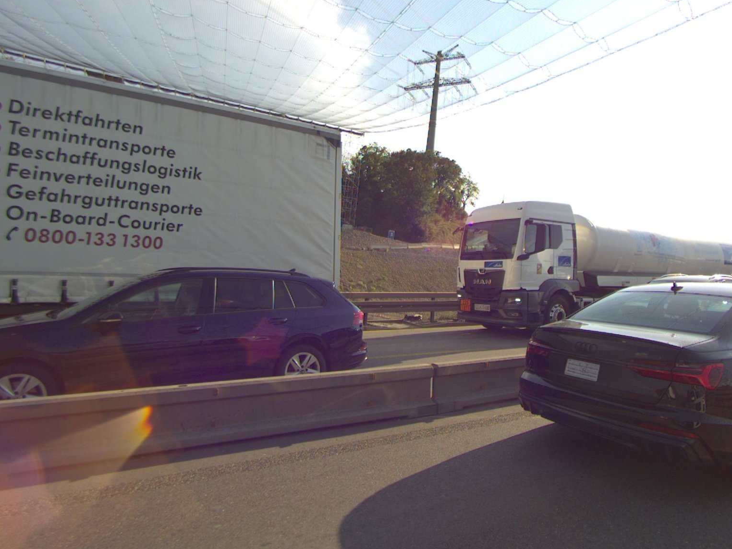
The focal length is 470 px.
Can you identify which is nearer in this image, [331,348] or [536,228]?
[331,348]

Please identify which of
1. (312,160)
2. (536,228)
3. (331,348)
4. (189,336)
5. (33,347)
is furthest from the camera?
(536,228)

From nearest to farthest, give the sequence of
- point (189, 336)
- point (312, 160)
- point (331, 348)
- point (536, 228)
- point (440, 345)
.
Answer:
point (189, 336), point (331, 348), point (312, 160), point (440, 345), point (536, 228)

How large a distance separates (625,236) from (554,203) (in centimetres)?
331

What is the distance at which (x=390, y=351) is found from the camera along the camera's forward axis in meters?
8.66

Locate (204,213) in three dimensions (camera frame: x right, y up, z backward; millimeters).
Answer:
(-2550, 920, -7585)

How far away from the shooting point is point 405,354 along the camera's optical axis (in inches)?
331

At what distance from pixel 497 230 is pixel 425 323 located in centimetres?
338

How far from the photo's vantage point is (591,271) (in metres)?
12.8

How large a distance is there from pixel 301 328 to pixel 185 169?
11.4 feet

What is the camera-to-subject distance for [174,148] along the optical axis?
7.32 metres

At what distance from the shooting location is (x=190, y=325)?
4928mm

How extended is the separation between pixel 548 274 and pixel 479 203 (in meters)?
2.52

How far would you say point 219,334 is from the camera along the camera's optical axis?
16.6 feet

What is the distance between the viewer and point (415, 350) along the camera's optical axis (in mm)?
8797

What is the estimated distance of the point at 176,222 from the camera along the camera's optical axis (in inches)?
289

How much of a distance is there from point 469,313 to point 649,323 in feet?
27.6

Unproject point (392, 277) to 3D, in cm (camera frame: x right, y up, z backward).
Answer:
(432, -50, -7615)

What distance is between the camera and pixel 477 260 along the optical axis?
11.9 metres

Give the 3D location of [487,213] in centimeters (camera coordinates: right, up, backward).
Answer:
(311, 151, -1196)

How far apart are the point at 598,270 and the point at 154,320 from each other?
12198 millimetres

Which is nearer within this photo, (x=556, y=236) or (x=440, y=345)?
(x=440, y=345)

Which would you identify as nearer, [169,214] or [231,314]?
[231,314]
